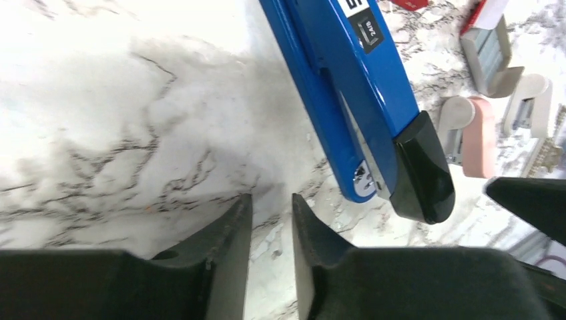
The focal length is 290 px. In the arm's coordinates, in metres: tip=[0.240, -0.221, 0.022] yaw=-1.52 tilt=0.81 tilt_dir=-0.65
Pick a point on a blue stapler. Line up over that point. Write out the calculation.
Blue stapler: pixel (378, 138)
Where the gripper would land: (260, 192)
Gap right in the picture ≈ 0.040 m
Gap up in the picture ≈ 0.033 m
Picture right, in the arm's axes = (cos(yaw), sin(yaw)) = (cos(-1.52), sin(-1.52)) = (0.051, -0.999)
Picture up, in the arm's axes = (-sin(yaw), cos(yaw)) = (0.999, 0.051)
Move = gap right × picture right + gap up × picture up = 0.040 × (0.051, -0.999) + 0.033 × (0.999, 0.051) = (0.035, -0.038) m
New position = tip + move = (0.240, -0.221) + (0.035, -0.038) = (0.275, -0.259) m
Distance to move = √(0.035² + (-0.038)²) = 0.052 m
Lined up before moving (within 0.02 m)? 0.052 ≥ 0.02, so no
